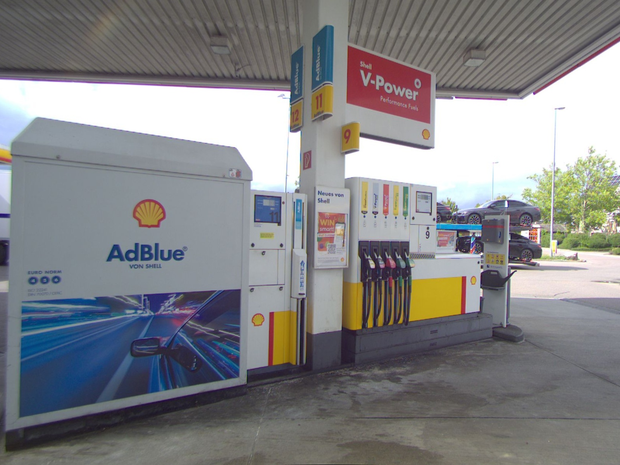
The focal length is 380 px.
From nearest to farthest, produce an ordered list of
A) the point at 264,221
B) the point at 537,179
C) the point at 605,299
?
the point at 264,221
the point at 605,299
the point at 537,179

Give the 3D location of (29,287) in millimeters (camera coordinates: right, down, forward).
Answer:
(-1992, 380, 2845)

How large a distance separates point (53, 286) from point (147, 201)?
0.89 metres

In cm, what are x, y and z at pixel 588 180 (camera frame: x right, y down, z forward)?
(4168, -743, 5480)

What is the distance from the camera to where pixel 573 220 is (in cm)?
6779

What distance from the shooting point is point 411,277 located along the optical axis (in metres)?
4.88

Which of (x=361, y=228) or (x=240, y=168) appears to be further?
(x=361, y=228)

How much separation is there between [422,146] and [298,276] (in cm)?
261

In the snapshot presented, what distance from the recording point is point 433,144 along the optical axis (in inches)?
205

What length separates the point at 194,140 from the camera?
3458 millimetres

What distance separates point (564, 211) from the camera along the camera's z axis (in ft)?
222

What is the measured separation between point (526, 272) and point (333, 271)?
15778 mm

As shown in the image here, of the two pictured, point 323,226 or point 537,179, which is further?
point 537,179

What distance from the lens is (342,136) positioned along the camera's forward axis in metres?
4.30

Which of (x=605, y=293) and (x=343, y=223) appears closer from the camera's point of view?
(x=343, y=223)

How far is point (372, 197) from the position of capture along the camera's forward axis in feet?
14.8

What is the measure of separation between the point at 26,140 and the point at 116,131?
0.59 meters

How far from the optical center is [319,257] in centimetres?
417

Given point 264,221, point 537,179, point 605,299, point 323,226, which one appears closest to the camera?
point 264,221

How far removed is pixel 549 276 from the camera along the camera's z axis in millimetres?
15907

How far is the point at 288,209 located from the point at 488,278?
3.82 m

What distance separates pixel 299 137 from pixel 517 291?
943 cm

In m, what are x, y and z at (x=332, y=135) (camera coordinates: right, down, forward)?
(0.26, -1.06, 4.34)
